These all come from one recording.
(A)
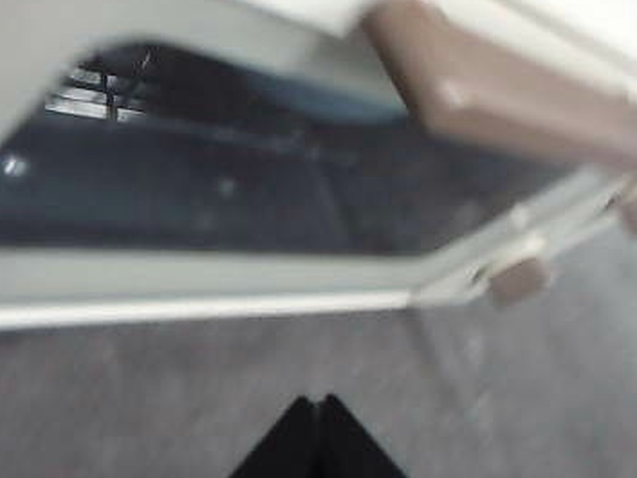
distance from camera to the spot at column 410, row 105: 15.3 centimetres
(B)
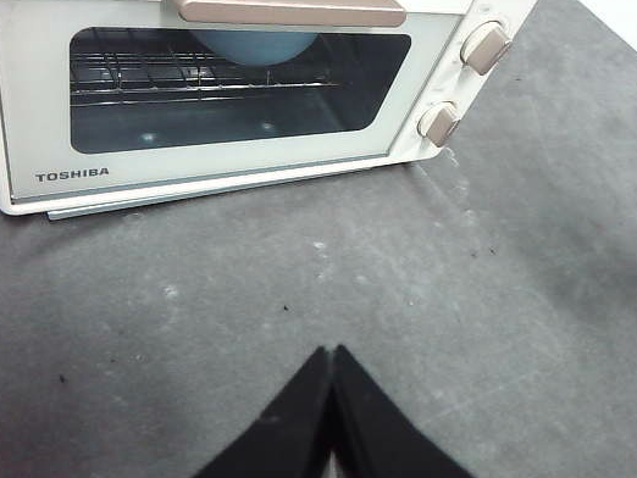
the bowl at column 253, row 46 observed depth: 33.4 centimetres
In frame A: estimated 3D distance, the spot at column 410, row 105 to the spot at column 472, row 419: 34.3 centimetres
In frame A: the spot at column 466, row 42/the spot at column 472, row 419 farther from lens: the spot at column 472, row 419
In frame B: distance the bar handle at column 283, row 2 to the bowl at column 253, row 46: 6.0 centimetres
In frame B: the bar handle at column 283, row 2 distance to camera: 27.9 centimetres
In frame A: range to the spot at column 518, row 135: 17.5 centimetres
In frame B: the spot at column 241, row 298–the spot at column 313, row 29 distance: 18.8 centimetres
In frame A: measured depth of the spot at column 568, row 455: 52.1 centimetres
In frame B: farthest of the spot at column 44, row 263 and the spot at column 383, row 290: the spot at column 383, row 290
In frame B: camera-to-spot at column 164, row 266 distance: 39.2 centimetres
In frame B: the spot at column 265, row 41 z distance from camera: 33.5 centimetres
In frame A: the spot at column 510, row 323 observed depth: 55.7 centimetres
